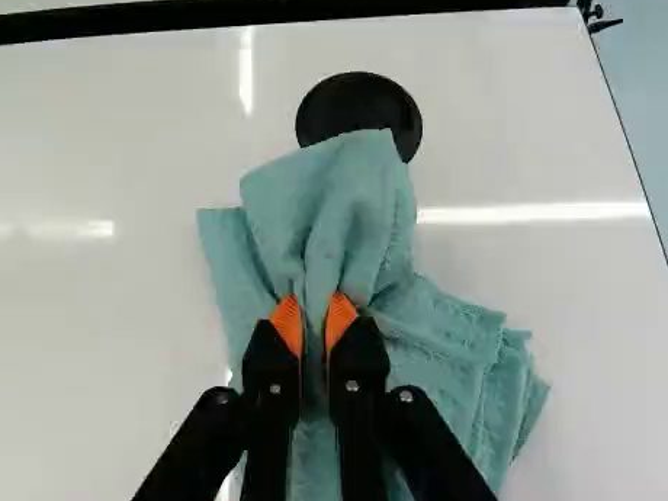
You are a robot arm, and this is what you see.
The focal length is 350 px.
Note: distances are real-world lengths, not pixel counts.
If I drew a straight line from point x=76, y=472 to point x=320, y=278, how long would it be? 18.3 cm
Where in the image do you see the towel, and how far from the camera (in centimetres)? x=347, y=214, 15.6 cm
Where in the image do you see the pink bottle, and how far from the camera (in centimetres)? I'd need a view that shows the pink bottle, and this one doesn't.
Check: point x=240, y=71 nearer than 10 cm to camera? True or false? false
